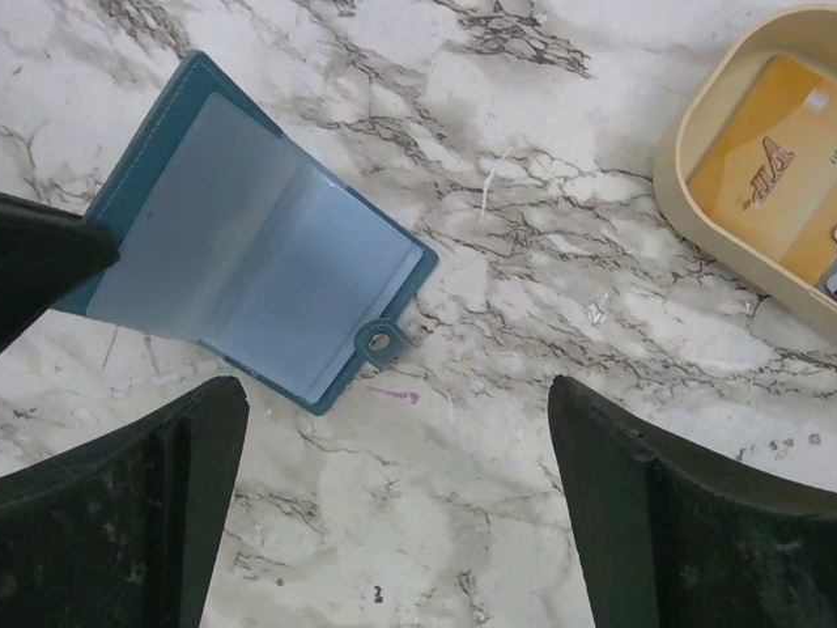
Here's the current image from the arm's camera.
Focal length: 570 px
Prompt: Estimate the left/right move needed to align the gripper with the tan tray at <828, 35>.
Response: right 18.2 cm

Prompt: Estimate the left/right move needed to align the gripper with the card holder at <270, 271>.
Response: left 6.3 cm

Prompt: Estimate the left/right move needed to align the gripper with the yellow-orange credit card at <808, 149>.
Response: right 18.7 cm

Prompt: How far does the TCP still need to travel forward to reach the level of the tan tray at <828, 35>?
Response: 16.4 cm

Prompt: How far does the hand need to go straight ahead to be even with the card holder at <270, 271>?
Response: 10.8 cm

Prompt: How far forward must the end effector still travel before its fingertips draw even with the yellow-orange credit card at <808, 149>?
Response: 14.3 cm

